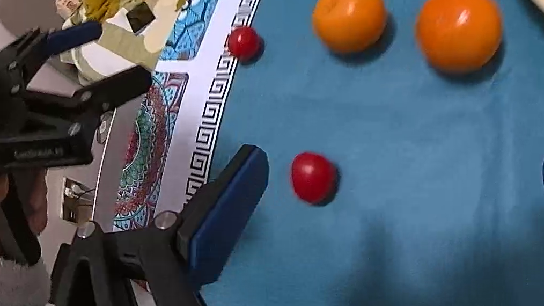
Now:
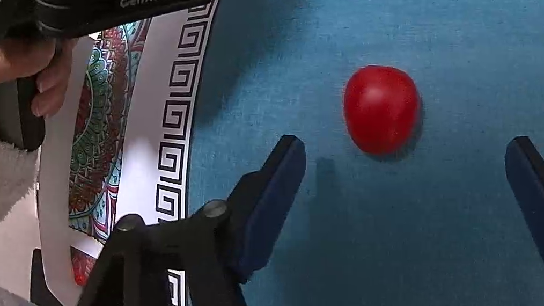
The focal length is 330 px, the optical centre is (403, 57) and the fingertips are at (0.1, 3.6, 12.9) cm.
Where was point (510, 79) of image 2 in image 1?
[397, 170]
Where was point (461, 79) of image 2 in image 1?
[366, 165]
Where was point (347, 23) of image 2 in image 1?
[304, 117]
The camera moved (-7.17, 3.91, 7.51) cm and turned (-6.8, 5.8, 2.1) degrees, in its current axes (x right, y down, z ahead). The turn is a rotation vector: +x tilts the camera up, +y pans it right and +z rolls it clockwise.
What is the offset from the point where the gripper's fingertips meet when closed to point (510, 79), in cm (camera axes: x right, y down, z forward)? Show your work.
Same point in image 1: (397, 170)
Lens distortion: small
Corrected for the turn = (397, 170) rotated by (6.8, -5.8, -2.1) degrees = (367, 129)
Parallax in x = 367 - 510 = -143 px
Pixels from centre = 367 - 403 = -36 px
Depth = (focal length · move right - pixels from centre · move ahead) / parallax = (330 · (-7.17) - (-36) · 7.51) / (-143) = (-2366.1 - (-270.36)) / (-143) = -2095.74 / (-143) = 14.7 cm
Right of the camera = (x - centre x) · depth / focal length = (510 - 403) · 14.7 / 330 = 4.8 cm
Down from the camera = (y - centre y) · depth / focal length = (79 - 57) · 14.7 / 330 = 1.0 cm
From the fingertips = (right, down, depth) - fingertips = (4.8, 1.0, 14.7) - (0.1, 3.6, 12.9) = (4.7, -2.6, 1.8) cm
If I closed now, would that point be between the fingertips? no
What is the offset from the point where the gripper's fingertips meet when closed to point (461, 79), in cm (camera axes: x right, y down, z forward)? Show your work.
Same point in image 1: (366, 165)
Lens distortion: small
Corrected for the turn = (366, 165) rotated by (6.8, -5.8, -2.1) degrees = (337, 126)
Parallax in x = 337 - 461 = -124 px
Pixels from centre = 337 - 403 = -66 px
Depth = (focal length · move right - pixels from centre · move ahead) / parallax = (330 · (-7.17) - (-66) · 7.51) / (-124) = (-2366.1 - (-495.66)) / (-124) = -1870.44 / (-124) = 15.1 cm
Right of the camera = (x - centre x) · depth / focal length = (461 - 403) · 15.1 / 330 = 2.7 cm
Down from the camera = (y - centre y) · depth / focal length = (79 - 57) · 15.1 / 330 = 1.0 cm
From the fingertips = (right, down, depth) - fingertips = (2.7, 1.0, 15.1) - (0.1, 3.6, 12.9) = (2.6, -2.6, 2.2) cm
If I closed now, would that point be between the fingertips? no
